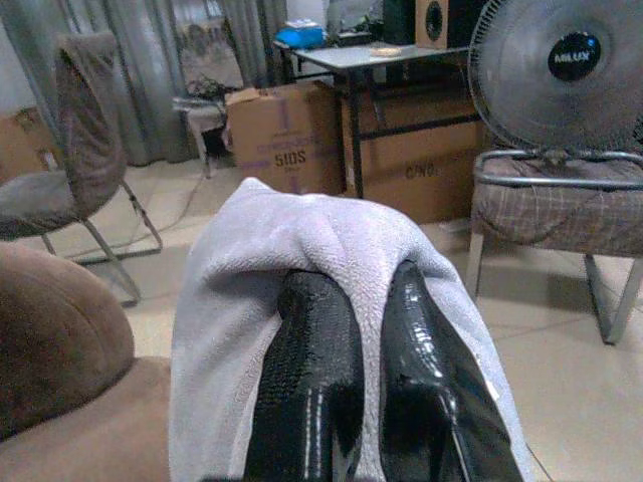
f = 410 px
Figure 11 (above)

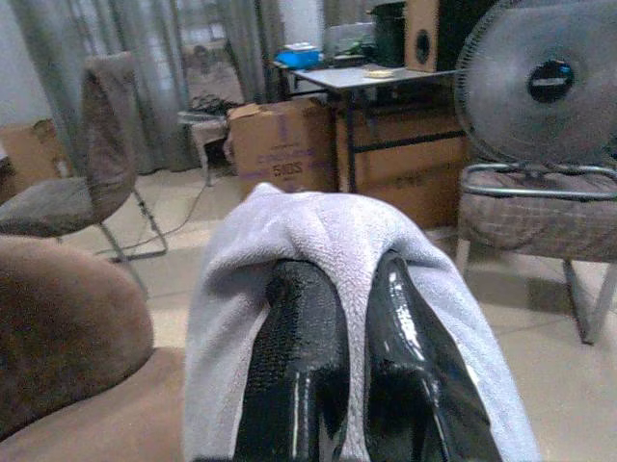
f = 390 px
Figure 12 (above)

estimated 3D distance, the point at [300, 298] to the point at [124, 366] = 73.4cm
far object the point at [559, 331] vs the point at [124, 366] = The point at [559, 331]
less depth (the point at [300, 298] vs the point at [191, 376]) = The point at [300, 298]
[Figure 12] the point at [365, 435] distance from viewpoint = 6.6cm
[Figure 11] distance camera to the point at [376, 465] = 6.7cm
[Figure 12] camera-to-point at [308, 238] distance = 8.2cm
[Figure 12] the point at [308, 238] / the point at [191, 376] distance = 6.4cm
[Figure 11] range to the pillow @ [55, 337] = 59.5cm
